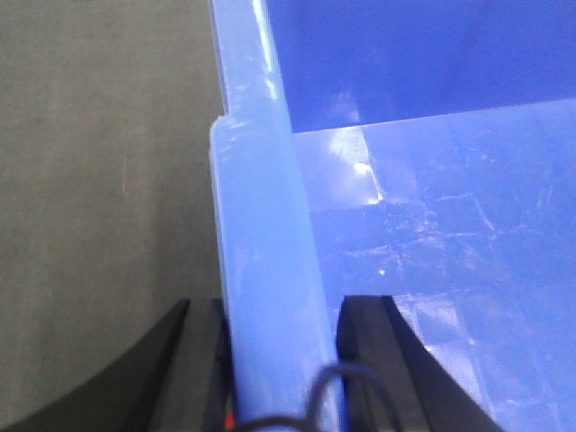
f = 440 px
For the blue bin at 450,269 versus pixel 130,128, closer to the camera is the blue bin at 450,269.
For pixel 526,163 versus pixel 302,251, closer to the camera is pixel 302,251.
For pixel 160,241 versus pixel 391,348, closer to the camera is pixel 391,348.
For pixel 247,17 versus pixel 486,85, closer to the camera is pixel 247,17.
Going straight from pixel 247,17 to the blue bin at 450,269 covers 20.5 centimeters.
